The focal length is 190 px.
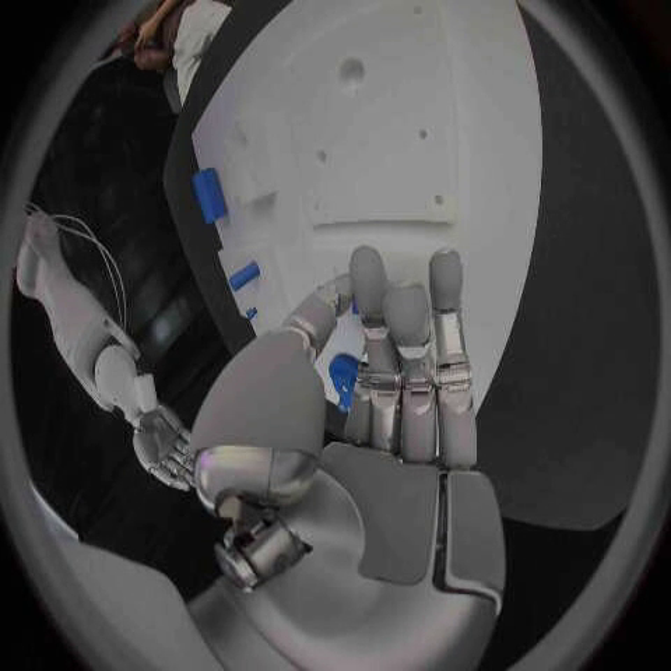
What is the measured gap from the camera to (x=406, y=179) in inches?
3.56

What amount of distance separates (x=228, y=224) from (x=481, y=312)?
11.53 inches

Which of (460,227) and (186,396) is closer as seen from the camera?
(460,227)

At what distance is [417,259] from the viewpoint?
0.12 metres

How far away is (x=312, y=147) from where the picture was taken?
10.6 centimetres

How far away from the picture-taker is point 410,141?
0.255ft

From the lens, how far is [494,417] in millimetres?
143

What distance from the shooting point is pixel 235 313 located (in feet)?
1.22

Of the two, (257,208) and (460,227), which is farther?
(257,208)

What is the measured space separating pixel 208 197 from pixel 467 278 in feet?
0.90

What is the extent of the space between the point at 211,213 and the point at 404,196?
0.22 meters

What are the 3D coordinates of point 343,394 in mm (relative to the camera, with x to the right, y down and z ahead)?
(5, 55, 223)

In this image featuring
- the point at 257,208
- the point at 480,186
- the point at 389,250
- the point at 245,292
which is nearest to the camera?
the point at 480,186

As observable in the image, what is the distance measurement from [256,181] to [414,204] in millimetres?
132

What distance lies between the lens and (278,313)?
23.9cm

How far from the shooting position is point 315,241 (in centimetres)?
15.5

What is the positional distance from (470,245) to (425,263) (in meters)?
0.03

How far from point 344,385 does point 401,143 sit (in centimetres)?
18.3

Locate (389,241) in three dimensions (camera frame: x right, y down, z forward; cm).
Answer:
(3.4, -5.2, 12.0)

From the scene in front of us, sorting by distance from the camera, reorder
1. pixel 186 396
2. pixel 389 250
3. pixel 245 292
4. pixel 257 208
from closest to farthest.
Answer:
pixel 389 250
pixel 257 208
pixel 245 292
pixel 186 396

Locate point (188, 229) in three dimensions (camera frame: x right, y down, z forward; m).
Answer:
(-0.345, -0.197, 0.326)

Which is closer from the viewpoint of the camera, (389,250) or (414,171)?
(414,171)

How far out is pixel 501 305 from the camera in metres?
0.10
